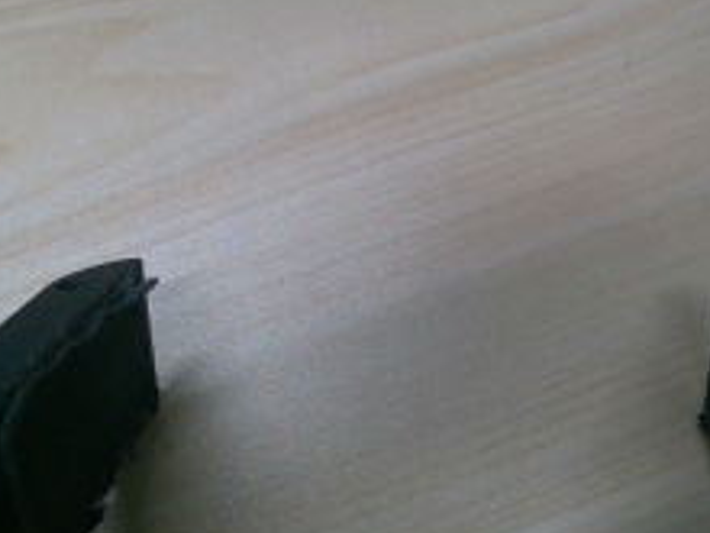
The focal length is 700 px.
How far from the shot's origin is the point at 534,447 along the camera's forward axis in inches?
4.36

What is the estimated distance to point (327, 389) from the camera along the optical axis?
115 millimetres

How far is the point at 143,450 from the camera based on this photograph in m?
0.11

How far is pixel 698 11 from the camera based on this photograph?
0.481 feet

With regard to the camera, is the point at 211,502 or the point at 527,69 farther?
the point at 527,69

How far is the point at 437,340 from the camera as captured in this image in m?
0.12

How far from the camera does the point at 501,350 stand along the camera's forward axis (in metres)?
0.12

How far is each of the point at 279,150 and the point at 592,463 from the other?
0.256 ft

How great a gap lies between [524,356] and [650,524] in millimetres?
32

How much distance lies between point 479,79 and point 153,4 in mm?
72

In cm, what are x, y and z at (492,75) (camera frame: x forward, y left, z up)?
(14.0, -2.8, 3.8)

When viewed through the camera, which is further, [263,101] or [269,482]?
[263,101]

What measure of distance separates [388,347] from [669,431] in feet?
0.16

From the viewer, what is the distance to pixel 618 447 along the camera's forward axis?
111mm

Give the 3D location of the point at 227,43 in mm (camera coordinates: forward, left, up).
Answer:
(146, 26, 46)

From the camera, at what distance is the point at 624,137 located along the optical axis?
0.13 m

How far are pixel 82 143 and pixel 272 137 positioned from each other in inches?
1.43

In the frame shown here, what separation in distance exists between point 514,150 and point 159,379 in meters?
0.08

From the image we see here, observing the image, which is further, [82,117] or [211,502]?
[82,117]

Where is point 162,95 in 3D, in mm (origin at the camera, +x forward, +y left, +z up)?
(140, 38, 34)

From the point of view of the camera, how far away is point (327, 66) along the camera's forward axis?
0.14 m
